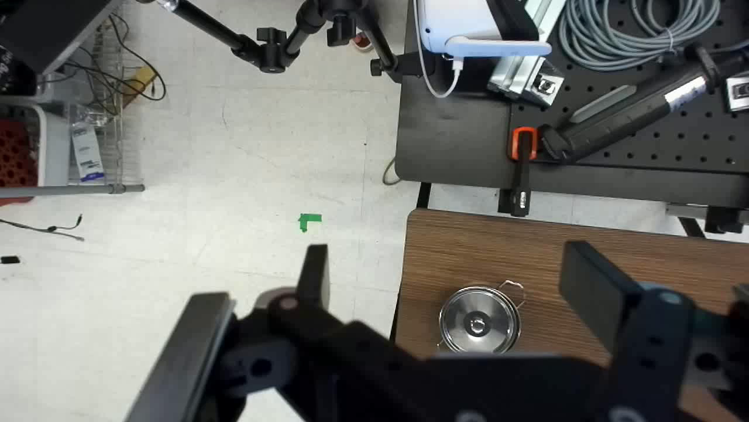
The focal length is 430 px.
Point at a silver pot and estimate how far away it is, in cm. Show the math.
Position in the image: (480, 314)
Edge pixels: (439, 314), (519, 317)
Span in the image = √((519 - 439)² + (317 - 314)²) = 80 px
Actual span ≈ 10.7 cm
Distance = focal length × actual span / span in the image = 430 × 10.7 / 80 = 57.5 cm
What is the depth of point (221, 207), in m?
1.510
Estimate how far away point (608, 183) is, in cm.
54.7
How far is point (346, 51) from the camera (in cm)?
139.4
